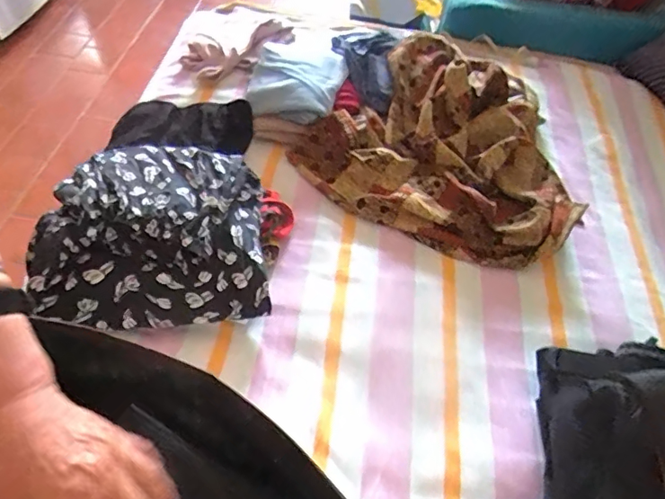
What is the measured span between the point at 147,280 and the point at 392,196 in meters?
0.398

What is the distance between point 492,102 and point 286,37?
47.0 cm

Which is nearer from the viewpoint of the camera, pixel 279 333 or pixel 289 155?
pixel 279 333

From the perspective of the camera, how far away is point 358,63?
3.124 feet

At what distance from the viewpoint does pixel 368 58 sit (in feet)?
3.249

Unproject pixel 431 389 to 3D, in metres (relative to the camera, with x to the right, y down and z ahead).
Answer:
(0.130, 0.184, 0.648)

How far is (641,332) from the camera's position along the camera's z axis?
0.701 metres

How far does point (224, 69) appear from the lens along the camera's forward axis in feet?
3.346

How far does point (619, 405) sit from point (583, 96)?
66.9 centimetres

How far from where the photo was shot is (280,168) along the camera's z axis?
885mm

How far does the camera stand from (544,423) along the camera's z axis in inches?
23.75

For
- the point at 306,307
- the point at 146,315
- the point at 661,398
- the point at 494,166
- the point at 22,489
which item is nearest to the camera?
the point at 22,489

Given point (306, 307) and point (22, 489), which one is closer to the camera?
point (22, 489)

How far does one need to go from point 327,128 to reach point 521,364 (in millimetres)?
498

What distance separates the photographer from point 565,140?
0.984 m

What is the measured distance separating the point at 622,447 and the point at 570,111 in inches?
27.65

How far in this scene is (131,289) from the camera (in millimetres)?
656

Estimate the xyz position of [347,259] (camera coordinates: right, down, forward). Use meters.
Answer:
(0.023, 0.016, 0.779)

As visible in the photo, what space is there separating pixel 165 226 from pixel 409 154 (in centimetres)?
44.7

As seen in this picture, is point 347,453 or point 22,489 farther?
point 347,453

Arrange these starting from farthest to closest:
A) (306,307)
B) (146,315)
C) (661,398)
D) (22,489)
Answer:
1. (306,307)
2. (146,315)
3. (661,398)
4. (22,489)

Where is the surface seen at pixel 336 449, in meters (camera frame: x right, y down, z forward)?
(0.005, 0.244, 0.601)

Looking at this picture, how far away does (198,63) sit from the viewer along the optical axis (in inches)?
40.94
